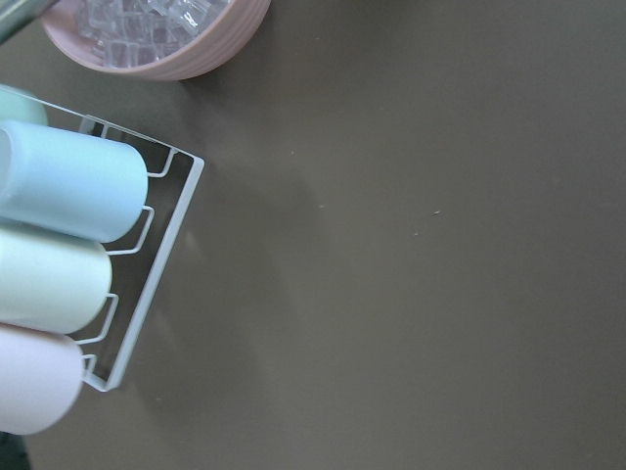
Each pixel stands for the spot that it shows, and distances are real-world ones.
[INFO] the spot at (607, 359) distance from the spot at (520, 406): 6.6 centimetres
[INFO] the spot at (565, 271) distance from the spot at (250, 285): 23.9 centimetres
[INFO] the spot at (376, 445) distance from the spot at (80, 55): 36.8 centimetres
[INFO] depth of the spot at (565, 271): 31.6 centimetres
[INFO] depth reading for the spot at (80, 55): 33.6 centimetres
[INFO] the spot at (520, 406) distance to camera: 32.1 centimetres
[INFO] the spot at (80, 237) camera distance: 31.5 centimetres
